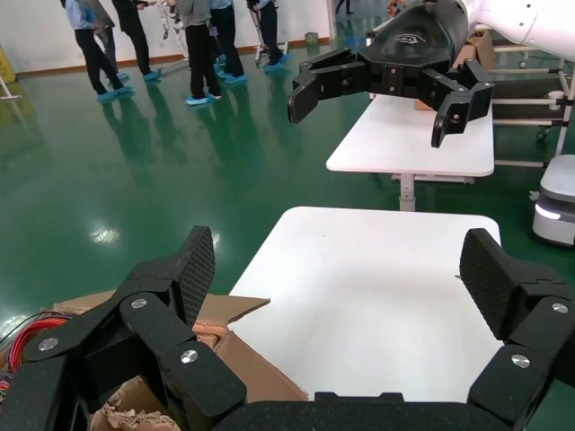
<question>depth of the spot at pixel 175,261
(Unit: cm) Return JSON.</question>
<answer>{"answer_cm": 13.0}</answer>
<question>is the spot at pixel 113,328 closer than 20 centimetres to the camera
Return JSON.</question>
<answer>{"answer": true}</answer>
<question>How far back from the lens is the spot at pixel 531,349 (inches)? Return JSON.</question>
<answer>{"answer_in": 3.2}</answer>
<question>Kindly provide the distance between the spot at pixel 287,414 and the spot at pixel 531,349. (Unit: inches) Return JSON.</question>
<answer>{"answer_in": 2.2}</answer>
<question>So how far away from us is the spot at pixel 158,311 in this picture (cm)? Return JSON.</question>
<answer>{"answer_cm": 10.5}</answer>
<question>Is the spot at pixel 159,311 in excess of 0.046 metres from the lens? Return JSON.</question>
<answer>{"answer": true}</answer>
